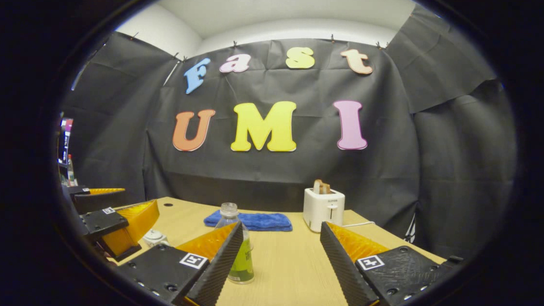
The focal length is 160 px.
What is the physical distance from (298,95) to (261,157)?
0.45 metres

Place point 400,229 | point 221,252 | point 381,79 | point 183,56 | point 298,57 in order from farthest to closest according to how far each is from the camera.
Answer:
1. point 183,56
2. point 298,57
3. point 381,79
4. point 400,229
5. point 221,252

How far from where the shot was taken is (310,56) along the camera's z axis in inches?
35.06

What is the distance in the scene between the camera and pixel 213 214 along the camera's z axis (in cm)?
58.3

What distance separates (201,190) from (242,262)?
2.373 feet

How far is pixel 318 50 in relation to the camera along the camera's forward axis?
2.933 feet

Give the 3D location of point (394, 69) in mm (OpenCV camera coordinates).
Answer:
(849, -691, 680)

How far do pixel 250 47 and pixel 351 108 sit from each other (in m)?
0.99

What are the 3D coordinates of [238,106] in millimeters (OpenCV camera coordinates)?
(-203, -318, 883)

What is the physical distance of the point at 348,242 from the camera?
0.09 m

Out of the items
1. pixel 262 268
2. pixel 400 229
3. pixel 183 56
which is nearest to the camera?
pixel 262 268

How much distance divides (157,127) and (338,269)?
1376 millimetres

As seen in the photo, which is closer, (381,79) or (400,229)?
(400,229)

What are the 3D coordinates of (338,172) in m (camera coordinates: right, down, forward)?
(0.319, 0.107, 0.698)

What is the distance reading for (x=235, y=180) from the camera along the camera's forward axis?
0.79 m

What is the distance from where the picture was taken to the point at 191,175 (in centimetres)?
83.8

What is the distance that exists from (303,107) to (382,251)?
32.42 inches

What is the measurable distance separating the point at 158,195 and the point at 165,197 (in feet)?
0.50

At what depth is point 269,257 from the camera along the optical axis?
329mm

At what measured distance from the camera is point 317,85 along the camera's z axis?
81.9 cm

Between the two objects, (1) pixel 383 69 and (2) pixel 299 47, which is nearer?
(1) pixel 383 69

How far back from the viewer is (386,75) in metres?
0.69

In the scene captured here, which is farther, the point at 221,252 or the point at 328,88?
the point at 328,88
